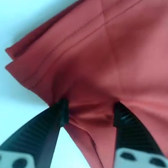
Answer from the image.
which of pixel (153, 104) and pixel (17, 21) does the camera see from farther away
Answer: Pixel (153, 104) is farther.
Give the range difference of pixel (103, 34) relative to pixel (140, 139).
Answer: Pixel (103, 34) is farther by 2.8 centimetres.
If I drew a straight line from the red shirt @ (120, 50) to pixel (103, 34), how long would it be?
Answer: The distance is about 1.6 centimetres.
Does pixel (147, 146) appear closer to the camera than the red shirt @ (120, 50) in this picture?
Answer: yes
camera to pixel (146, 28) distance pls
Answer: About 11.6 centimetres.
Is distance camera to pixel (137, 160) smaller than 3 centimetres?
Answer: no
